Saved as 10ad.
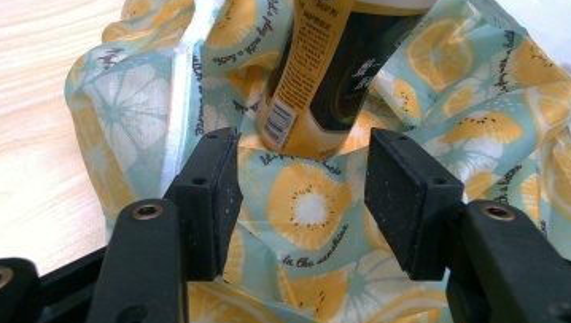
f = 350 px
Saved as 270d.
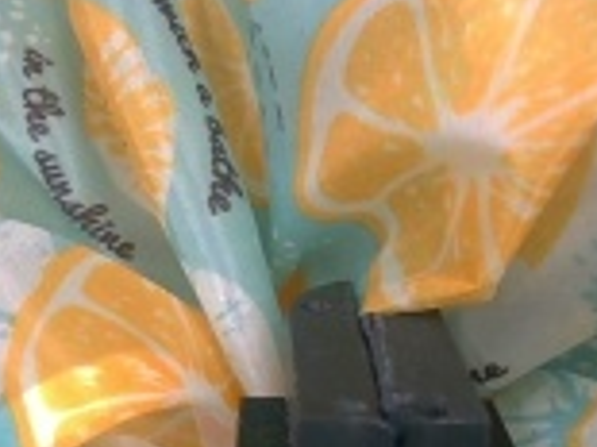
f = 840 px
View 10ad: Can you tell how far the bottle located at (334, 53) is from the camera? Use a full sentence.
Seen from the camera, the bottle located at (334, 53) lies at a depth of 139 millimeters.

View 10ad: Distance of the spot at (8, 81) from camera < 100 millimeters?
no

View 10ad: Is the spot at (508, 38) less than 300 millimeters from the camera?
yes

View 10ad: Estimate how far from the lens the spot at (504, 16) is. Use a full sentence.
Seen from the camera, the spot at (504, 16) lies at a depth of 218 millimeters.

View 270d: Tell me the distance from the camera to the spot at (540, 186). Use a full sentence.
The estimated depth of the spot at (540, 186) from the camera is 91 millimeters.

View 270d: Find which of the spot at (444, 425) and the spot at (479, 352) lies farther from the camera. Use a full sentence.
Of the two, the spot at (444, 425) and the spot at (479, 352), the farther is the spot at (479, 352).

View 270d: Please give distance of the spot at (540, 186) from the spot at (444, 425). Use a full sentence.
The Euclidean distance from the spot at (540, 186) to the spot at (444, 425) measures 29 millimeters.

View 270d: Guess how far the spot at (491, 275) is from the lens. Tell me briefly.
The depth at the spot at (491, 275) is 94 millimeters.

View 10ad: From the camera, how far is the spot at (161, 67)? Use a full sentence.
From the lens, the spot at (161, 67) is about 117 millimeters away.

